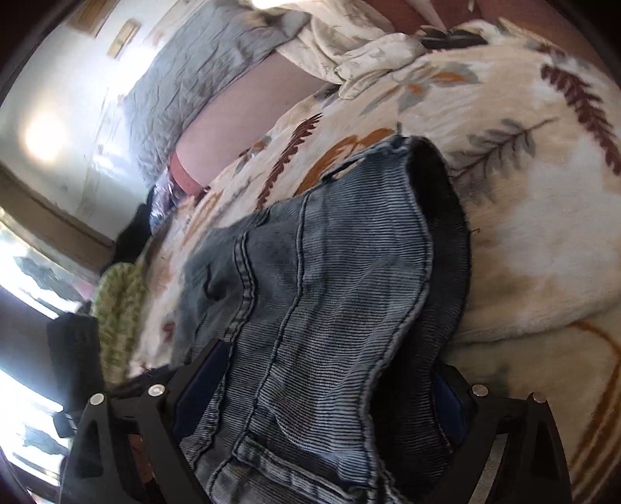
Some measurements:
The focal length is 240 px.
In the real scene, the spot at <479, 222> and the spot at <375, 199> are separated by 6.7 cm, point to point.
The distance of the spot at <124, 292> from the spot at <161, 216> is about 28.4 cm.
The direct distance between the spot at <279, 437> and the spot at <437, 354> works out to 7.4 cm.
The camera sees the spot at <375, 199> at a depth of 10.2 cm.
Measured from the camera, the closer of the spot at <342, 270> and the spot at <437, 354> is the spot at <437, 354>.
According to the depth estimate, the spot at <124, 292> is 56.0 cm from the camera.
